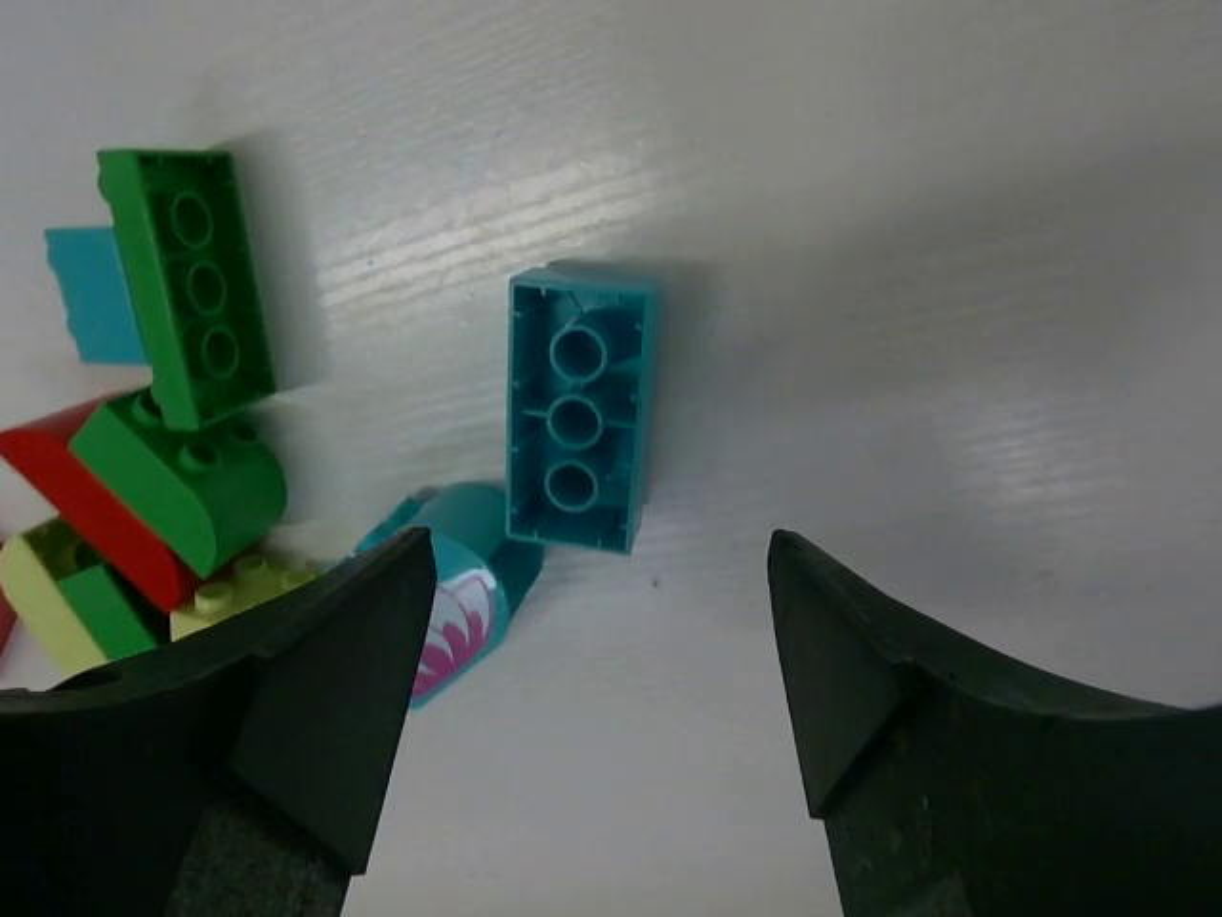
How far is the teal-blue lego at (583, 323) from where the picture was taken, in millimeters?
~162 mm

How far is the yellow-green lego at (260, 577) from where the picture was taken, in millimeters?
~217 mm

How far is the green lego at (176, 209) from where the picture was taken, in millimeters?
~171 mm

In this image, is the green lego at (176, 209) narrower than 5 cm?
yes

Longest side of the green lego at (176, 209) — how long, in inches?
~2.5 in

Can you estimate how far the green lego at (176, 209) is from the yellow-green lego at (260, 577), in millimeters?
~103 mm

